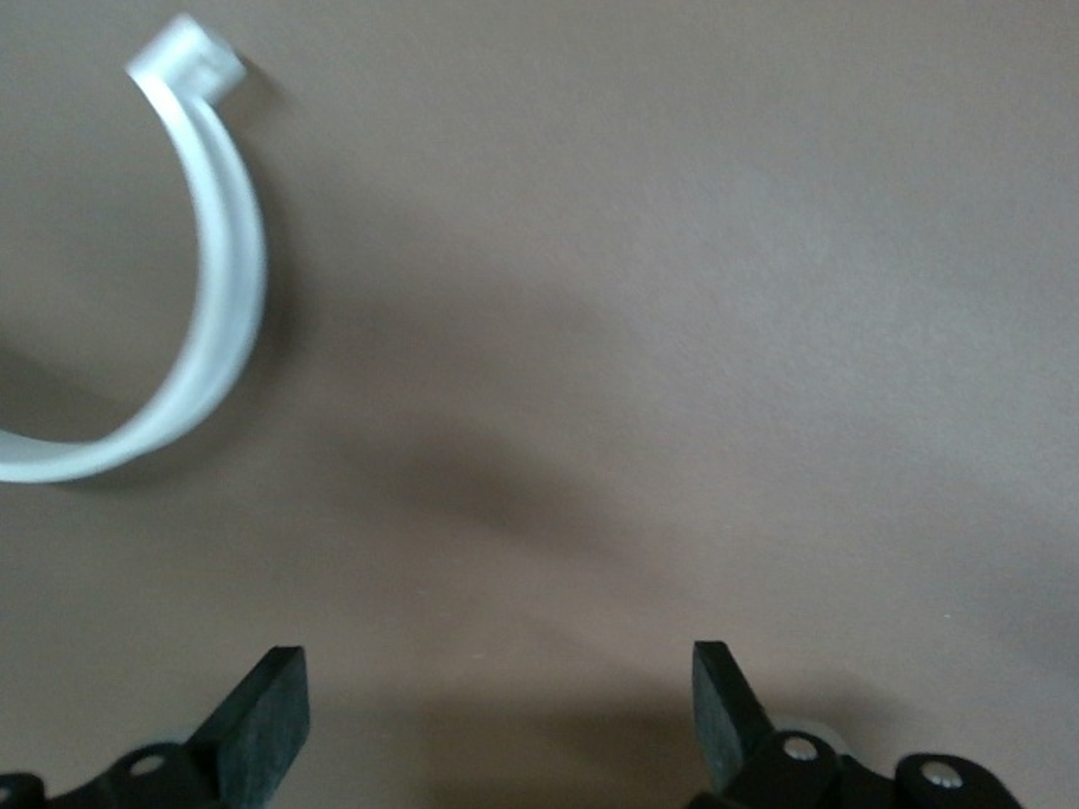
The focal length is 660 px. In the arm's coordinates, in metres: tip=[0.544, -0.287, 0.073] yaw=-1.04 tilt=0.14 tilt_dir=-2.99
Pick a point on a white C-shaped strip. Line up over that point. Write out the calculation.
White C-shaped strip: at (186, 68)
Where the gripper would land: (526, 538)
Gap right in the image ≈ -0.098 m
Gap up in the image ≈ 0.159 m
Image right, in the arm's axes = (cos(yaw), sin(yaw)) = (cos(-1.04), sin(-1.04)) = (0.506, -0.862)
Image up, in the arm's axes = (-sin(yaw), cos(yaw)) = (0.862, 0.506)
Move = gap right × image right + gap up × image up = -0.098 × (0.506, -0.862) + 0.159 × (0.862, 0.506) = (0.087, 0.165) m
New position = tip + move = (0.544, -0.287) + (0.087, 0.165) = (0.631, -0.122) m
Distance to move = √(0.087² + 0.165²) = 0.187 m
Lined up to begin with (within 0.02 m)? 0.187 ≥ 0.02, so no
